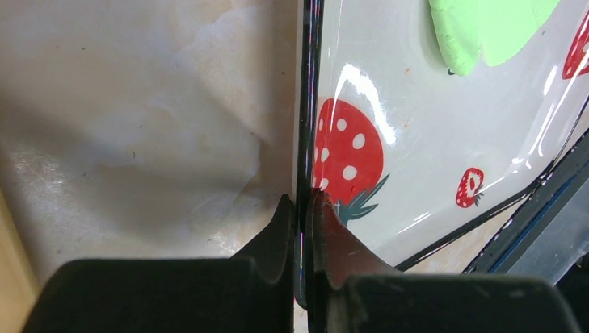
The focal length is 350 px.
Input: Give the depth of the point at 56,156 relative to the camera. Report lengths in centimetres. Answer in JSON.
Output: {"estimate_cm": 9.7}
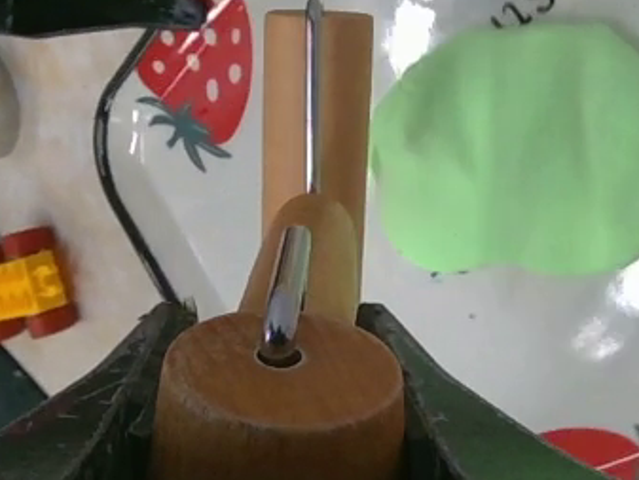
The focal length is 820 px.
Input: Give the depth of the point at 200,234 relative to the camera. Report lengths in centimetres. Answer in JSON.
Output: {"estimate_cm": 39.3}
